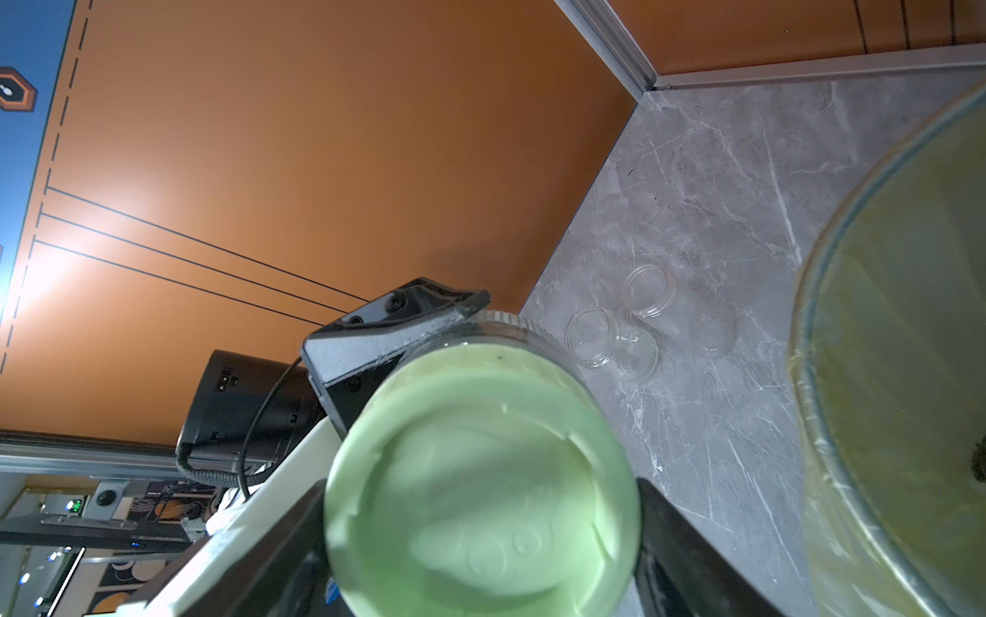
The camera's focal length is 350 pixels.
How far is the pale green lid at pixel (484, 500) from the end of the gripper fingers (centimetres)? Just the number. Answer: 0.9
